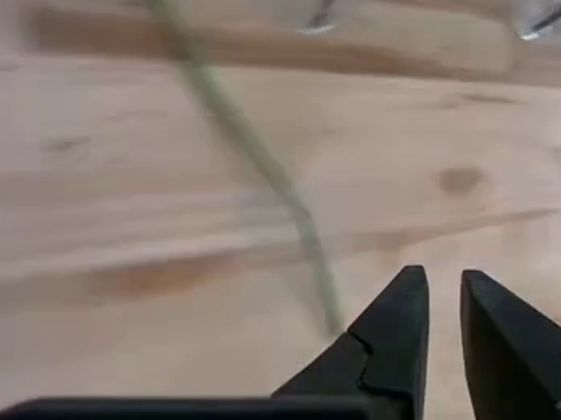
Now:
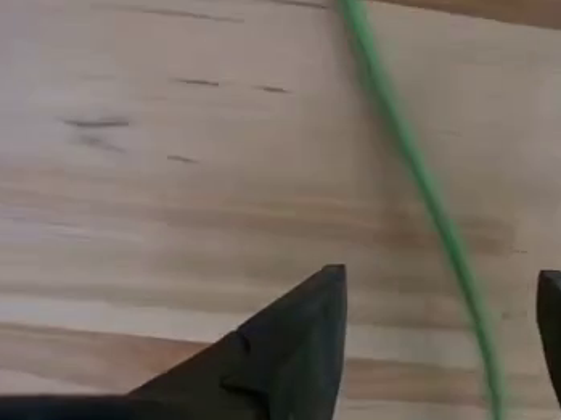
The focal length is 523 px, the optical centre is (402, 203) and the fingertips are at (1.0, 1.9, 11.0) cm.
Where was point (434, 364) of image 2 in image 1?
[276, 243]
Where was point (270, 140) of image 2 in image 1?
[164, 142]
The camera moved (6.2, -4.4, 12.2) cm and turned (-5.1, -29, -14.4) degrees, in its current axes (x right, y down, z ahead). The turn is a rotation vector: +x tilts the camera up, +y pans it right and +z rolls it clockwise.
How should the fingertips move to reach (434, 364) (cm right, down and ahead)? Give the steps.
In image 1: (276, 243)
Lens distortion: small
Corrected for the turn = (276, 243) rotated by (5.1, 29, 14.4) degrees = (544, 197)
Disparity in y = 197 - 364 = -167 px
Pixels from centre = 197 - 203 = -6 px
Depth = (focal length * move down - pixels from centre * move ahead) / disparity = (523 * (-4.4) - (-6) * 12.2) / (-167) = (-2301.2 - (-73.2)) / (-167) = -2228 / (-167) = 13.3 cm
Right of the camera = (x - centre x) * depth / focal length = (434 - 402) * 13.3 / 523 = 0.8 cm
Down from the camera = (y - centre y) * depth / focal length = (364 - 203) * 13.3 / 523 = 4.1 cm
Offset = (right, down, depth) - fingertips = (0.8, 4.1, 13.3) - (1.0, 1.9, 11.0) = (-0.2, 2.2, 2.3) cm
Between the fingers? no
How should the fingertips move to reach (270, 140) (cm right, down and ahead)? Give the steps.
In image 1: (164, 142)
Lens distortion: small
Corrected for the turn = (164, 142) rotated by (5.1, 29, 14.4) degrees = (466, 79)
Disparity in x = 466 - 270 = 196 px
Pixels from centre = 466 - 402 = 64 px
Depth = (focal length * move right - pixels from centre * move ahead) / disparity = (523 * 6.2 - 64 * 12.2) / 196 = (3242.6 - 780.8) / 196 = 2461.8 / 196 = 12.6 cm
Right of the camera = (x - centre x) * depth / focal length = (270 - 402) * 12.6 / 523 = -3.2 cm
Down from the camera = (y - centre y) * depth / focal length = (140 - 203) * 12.6 / 523 = -1.5 cm
Offset = (right, down, depth) - fingertips = (-3.2, -1.5, 12.6) - (1.0, 1.9, 11.0) = (-4.2, -3.4, 1.6) cm
Between the fingers? no
